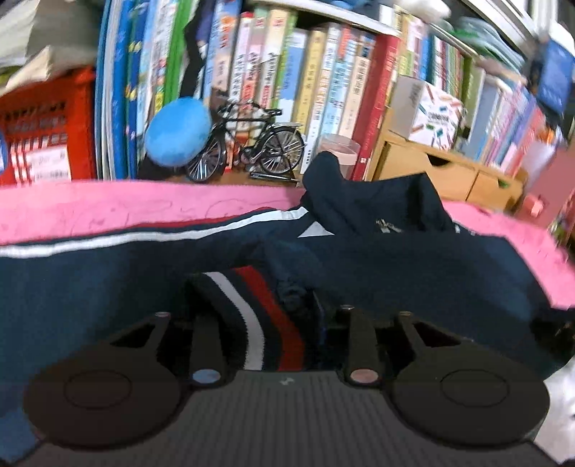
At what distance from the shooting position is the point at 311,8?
0.753 ft

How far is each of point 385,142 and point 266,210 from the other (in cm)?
22.3

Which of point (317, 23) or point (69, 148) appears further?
point (317, 23)

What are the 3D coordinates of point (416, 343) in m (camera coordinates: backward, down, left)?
(-0.067, 0.032, -0.038)

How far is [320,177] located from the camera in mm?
249

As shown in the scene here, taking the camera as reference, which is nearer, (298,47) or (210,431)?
(210,431)

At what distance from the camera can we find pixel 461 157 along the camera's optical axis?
1.260 feet

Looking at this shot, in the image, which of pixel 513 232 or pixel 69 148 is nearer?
pixel 69 148

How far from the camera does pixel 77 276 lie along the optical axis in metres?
0.135

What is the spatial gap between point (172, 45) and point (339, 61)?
0.205 metres

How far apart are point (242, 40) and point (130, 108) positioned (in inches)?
5.72

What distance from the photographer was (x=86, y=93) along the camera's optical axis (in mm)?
183

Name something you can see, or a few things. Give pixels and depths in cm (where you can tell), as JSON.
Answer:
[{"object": "blue plush", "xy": [178, 131], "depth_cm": 22.9}, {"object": "model bicycle", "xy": [248, 144], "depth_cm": 31.7}, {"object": "red crate", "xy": [43, 126]}]

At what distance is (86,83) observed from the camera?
17.7cm

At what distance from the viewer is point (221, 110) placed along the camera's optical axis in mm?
279

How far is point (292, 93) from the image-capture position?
0.316 metres

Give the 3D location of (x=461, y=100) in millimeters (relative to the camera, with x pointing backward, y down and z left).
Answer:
(-388, -256, -336)

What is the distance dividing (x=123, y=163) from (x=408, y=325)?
12.08 inches
